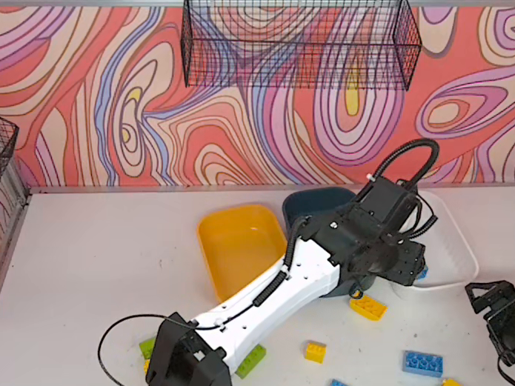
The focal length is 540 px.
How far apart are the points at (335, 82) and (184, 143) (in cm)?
35.0
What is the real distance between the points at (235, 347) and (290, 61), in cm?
67.6
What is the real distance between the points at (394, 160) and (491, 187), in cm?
69.9
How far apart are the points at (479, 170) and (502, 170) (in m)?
0.06
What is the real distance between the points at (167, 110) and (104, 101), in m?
0.13
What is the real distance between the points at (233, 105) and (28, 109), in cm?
42.7
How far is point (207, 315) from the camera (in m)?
0.59
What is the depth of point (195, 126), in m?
1.17
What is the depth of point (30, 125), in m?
1.15
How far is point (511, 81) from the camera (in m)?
1.09
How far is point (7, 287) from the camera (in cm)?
108.2
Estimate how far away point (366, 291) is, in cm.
105.6
